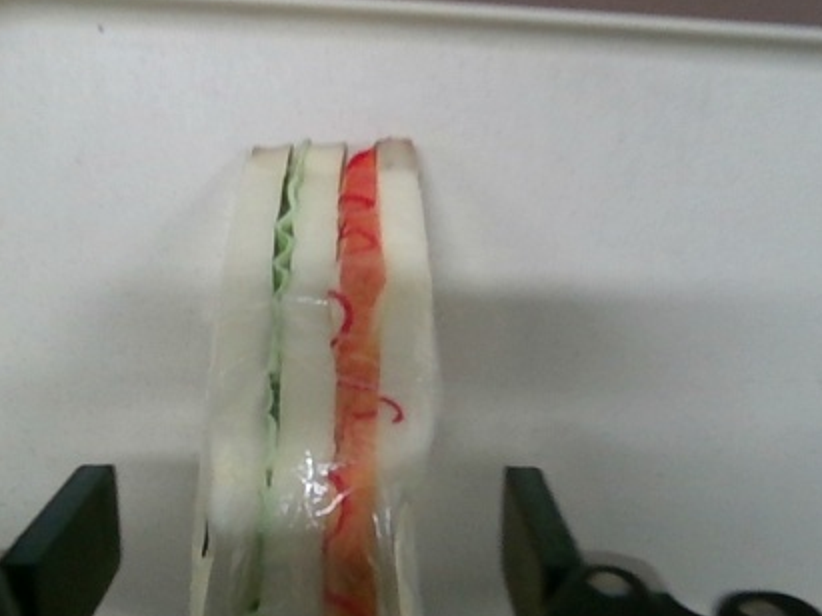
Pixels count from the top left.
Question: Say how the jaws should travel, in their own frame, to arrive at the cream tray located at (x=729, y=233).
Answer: 12.1 cm to the right, 4.2 cm up, 8.0 cm forward

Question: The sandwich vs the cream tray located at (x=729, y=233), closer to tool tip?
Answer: sandwich

